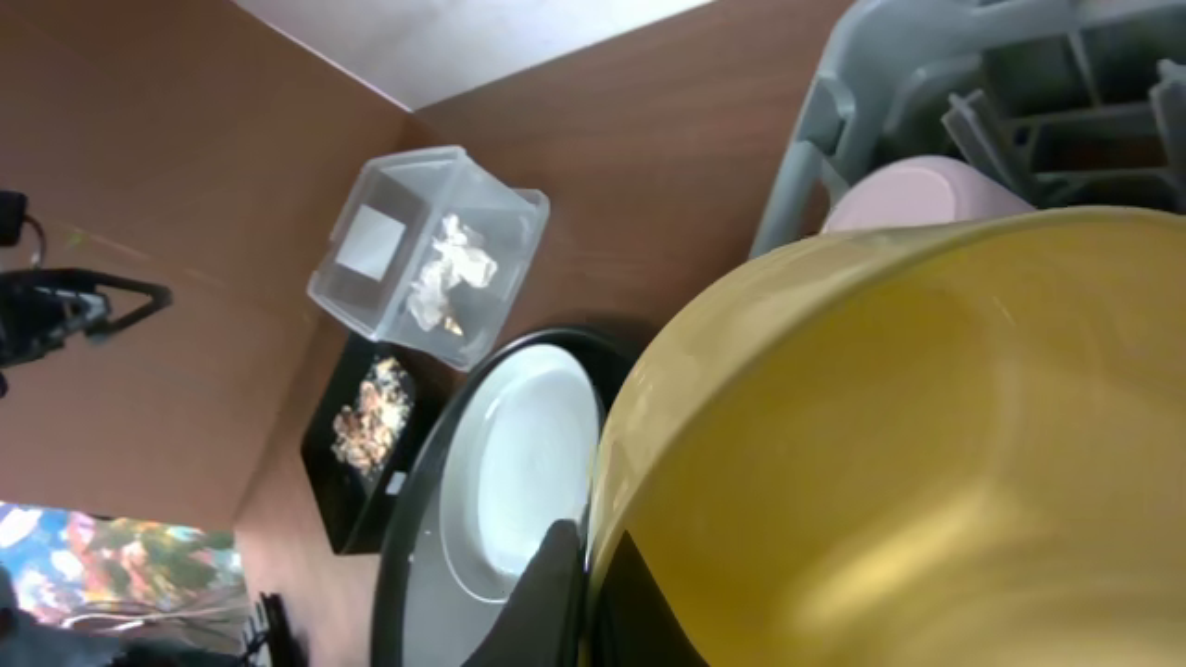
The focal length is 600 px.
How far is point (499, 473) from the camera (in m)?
0.480
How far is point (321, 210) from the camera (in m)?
1.044
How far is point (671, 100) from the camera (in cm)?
49.5
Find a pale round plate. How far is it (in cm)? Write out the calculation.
Location: (529, 428)
Opposite edges: (492, 601), (544, 344)
Span in pixels = sqrt((544 - 492)^2 + (601 - 344)^2) = 262 px
Physical span ≈ 18.5 cm
Depth = focal length * physical span / span in pixels = 600 * 18.5 / 262 = 42.4 cm
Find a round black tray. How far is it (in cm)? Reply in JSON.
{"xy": [606, 358], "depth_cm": 41.6}
